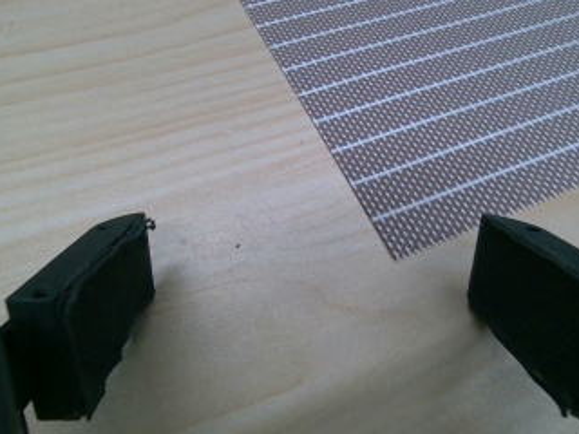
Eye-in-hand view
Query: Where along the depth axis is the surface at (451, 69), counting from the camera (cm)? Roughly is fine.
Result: 14
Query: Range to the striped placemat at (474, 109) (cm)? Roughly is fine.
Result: 13
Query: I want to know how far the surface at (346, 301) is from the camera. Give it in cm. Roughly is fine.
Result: 10
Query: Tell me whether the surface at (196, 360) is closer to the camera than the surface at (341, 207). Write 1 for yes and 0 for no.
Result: 1
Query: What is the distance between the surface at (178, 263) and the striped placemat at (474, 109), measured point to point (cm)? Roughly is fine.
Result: 11
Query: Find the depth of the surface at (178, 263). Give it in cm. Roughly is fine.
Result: 10
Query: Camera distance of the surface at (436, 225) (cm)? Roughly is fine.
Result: 11
